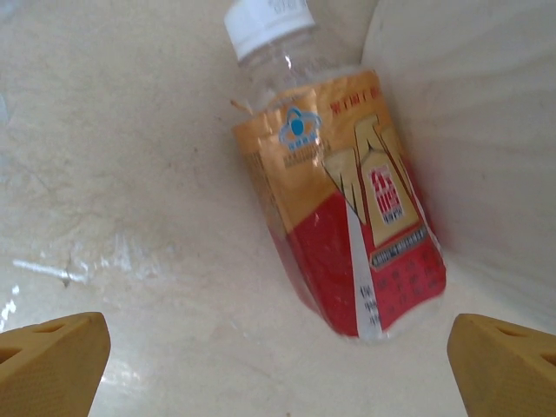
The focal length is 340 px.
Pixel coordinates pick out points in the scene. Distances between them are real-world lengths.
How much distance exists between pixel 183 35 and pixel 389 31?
0.283ft

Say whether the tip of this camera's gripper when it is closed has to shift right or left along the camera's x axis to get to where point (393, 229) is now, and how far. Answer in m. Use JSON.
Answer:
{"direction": "right", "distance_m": 0.039}

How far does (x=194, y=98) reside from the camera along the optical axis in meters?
0.146

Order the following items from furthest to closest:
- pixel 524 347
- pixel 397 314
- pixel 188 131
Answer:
pixel 188 131, pixel 397 314, pixel 524 347

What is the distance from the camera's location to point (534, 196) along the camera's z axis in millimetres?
92

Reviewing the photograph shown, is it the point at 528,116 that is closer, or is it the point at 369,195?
the point at 528,116

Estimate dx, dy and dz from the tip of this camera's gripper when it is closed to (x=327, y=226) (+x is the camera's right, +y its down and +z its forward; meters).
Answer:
(0.016, -0.027, 0.021)

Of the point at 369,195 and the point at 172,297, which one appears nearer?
the point at 369,195

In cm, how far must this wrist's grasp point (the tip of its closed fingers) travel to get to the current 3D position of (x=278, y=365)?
9.7

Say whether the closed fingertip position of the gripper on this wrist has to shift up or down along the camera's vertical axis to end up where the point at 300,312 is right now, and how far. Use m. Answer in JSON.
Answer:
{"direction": "down", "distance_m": 0.021}

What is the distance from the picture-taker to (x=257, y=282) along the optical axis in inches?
6.59

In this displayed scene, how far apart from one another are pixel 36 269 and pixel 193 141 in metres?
0.082

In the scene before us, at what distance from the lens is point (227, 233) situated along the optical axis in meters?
0.159

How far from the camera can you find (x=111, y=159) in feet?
0.456

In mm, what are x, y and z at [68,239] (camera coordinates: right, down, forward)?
(-84, 13, 138)

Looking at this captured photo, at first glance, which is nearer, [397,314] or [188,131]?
[397,314]

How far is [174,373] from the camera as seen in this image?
160 mm

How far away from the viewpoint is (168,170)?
14.7cm

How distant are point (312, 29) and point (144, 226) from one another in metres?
0.103

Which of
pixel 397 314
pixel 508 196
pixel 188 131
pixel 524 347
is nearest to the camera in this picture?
pixel 524 347

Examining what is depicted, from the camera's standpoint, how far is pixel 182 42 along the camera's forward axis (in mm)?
141

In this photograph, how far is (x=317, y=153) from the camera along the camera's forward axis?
0.109 m

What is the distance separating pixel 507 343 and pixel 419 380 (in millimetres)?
166

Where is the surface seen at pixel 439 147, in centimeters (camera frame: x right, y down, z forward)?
(5.7, -2.1, 12.0)

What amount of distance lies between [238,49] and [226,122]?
0.124 feet

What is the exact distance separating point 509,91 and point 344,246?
0.210ft

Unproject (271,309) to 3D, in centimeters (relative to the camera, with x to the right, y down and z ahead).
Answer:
(-0.2, 5.2, 17.2)
